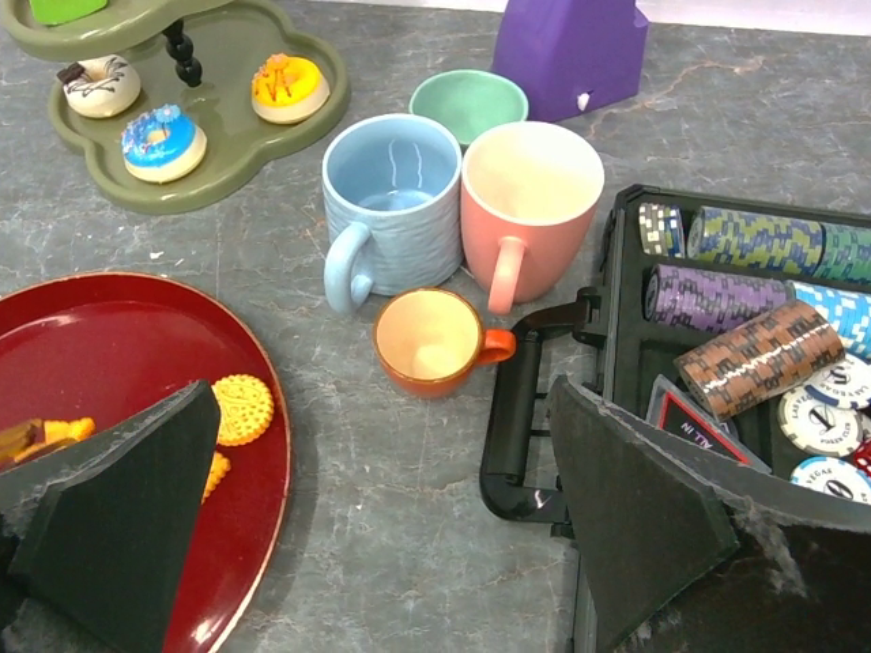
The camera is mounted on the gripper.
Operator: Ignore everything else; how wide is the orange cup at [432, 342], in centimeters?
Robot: 6.4 centimeters or so.
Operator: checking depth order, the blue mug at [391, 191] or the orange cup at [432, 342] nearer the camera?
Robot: The nearer one is the orange cup.
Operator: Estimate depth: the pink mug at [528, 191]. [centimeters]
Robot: Roughly 37.0 centimeters from the viewpoint.
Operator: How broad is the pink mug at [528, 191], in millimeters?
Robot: Maybe 76 millimeters.
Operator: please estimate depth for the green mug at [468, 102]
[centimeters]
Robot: Around 46.9 centimeters.
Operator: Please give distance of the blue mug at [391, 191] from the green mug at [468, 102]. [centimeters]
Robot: It comes to 10.4 centimeters.
